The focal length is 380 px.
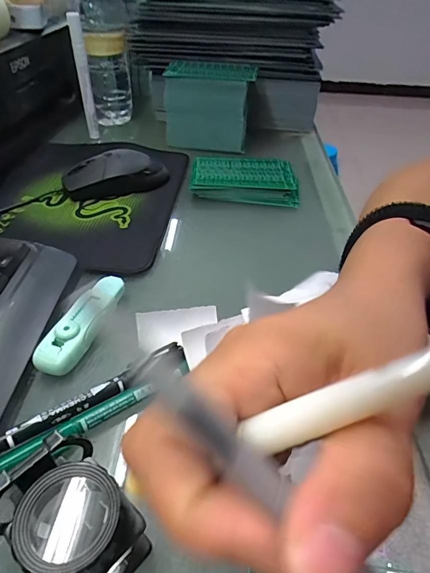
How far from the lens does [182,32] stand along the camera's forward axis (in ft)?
1.69

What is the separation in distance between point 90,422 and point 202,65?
491 mm

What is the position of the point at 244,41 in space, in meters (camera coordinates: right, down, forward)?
(0.040, -0.331, 0.516)

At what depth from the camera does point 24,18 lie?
45.6cm

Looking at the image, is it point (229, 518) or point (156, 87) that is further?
point (156, 87)

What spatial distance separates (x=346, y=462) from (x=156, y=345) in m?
0.19

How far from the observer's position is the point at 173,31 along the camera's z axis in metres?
0.51

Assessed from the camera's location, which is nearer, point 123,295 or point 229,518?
point 229,518

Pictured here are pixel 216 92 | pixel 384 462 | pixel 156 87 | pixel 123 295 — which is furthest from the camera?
pixel 156 87

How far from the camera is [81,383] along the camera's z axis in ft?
0.80

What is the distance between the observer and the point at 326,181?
1.537 ft

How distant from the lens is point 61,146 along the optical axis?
0.51 metres

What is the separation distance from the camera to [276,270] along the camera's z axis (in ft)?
1.26

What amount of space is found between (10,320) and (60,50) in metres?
0.45

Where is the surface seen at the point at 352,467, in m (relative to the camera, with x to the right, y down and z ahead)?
(0.030, 0.040, 0.085)

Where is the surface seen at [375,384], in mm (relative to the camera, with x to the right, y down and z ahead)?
(38, 24, 92)

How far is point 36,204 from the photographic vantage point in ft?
1.32

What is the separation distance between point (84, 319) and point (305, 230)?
24.6cm

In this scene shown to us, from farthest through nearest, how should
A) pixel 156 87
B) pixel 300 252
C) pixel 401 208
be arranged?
pixel 156 87, pixel 300 252, pixel 401 208

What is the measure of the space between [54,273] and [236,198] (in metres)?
0.21

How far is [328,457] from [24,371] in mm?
219

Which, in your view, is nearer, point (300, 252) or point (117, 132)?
point (300, 252)

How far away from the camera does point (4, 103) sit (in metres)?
0.47
